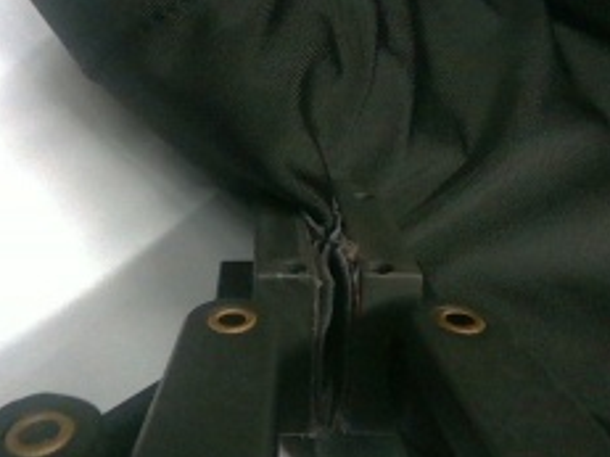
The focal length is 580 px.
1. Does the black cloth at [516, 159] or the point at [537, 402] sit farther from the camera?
the black cloth at [516, 159]
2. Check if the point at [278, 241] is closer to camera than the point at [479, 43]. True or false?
true
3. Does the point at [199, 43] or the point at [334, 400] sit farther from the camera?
the point at [199, 43]
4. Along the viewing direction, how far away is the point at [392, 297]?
82mm
